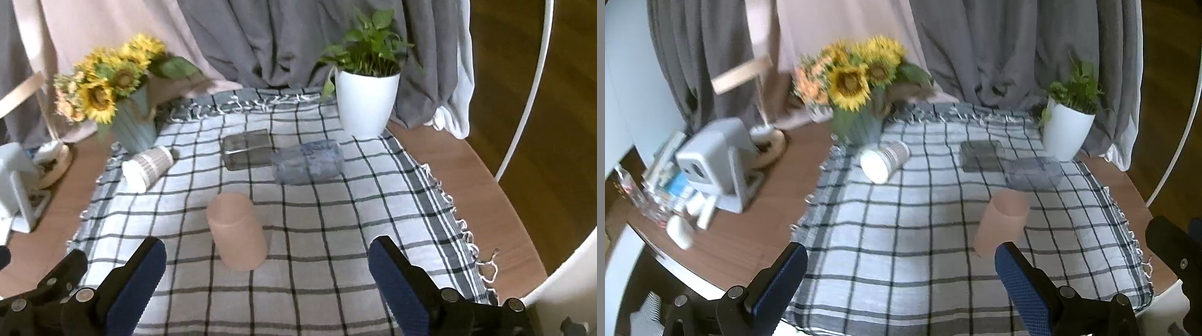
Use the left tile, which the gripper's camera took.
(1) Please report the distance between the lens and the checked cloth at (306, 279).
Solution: approximately 0.342 m
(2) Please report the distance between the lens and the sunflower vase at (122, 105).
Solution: approximately 0.511 m
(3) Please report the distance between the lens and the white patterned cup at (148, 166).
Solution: approximately 0.495 m
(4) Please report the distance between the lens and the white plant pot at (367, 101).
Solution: approximately 0.493 m
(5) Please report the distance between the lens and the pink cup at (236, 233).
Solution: approximately 0.313 m
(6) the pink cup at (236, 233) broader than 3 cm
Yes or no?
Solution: yes
